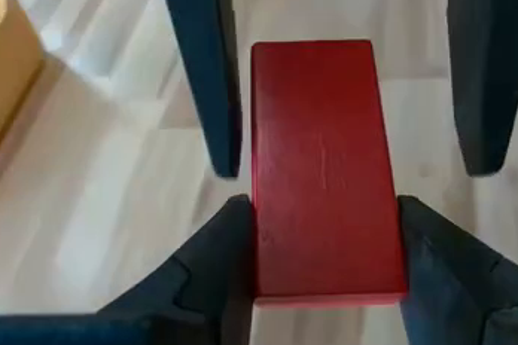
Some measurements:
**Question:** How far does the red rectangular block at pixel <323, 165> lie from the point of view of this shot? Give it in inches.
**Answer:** 3.9

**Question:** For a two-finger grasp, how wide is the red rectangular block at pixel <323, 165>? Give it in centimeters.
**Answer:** 2.8

